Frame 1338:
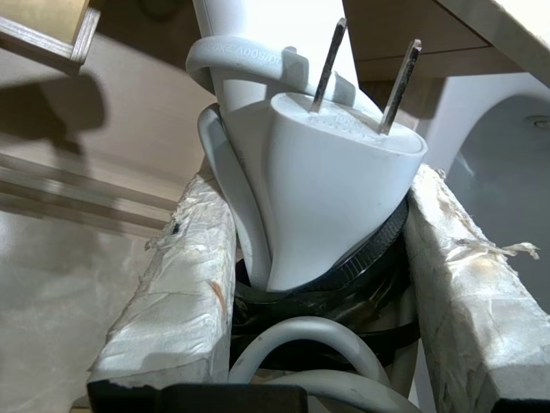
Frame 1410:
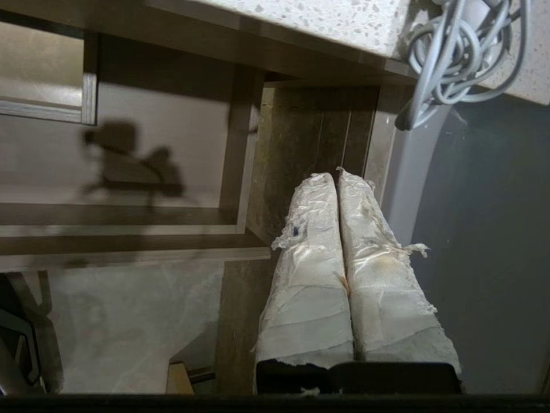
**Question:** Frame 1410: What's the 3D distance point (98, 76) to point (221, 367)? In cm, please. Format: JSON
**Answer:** {"value_cm": 88.8}

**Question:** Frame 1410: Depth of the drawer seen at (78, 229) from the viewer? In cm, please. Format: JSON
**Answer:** {"value_cm": 61.1}

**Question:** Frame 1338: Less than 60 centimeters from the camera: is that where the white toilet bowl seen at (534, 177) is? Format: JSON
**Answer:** {"value": false}

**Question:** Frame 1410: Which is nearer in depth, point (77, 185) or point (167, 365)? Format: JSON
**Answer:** {"value": "point (77, 185)"}

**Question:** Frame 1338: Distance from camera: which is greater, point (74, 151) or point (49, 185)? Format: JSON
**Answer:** {"value": "point (74, 151)"}

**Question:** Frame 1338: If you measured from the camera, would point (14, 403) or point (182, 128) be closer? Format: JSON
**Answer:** {"value": "point (182, 128)"}

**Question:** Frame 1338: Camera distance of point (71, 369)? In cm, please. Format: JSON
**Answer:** {"value_cm": 102.3}

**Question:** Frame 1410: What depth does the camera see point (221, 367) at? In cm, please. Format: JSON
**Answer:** {"value_cm": 114.4}

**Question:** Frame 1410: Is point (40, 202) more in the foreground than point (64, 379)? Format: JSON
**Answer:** {"value": true}

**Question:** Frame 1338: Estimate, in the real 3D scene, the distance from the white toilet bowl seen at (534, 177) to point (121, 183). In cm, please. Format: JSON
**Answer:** {"value_cm": 90.8}

